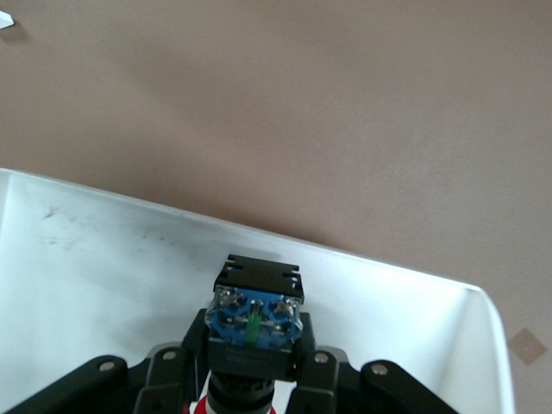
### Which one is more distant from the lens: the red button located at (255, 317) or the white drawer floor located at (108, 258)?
I'd go with the white drawer floor.

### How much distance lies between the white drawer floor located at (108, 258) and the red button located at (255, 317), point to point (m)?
Best guess: 0.107 meters.

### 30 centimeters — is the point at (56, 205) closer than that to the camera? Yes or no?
yes

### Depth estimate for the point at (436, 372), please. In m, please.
That's 0.181 meters.

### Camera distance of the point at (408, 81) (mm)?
Approximately 297 millimeters.

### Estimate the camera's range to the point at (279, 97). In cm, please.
It's about 30.7 centimeters away.

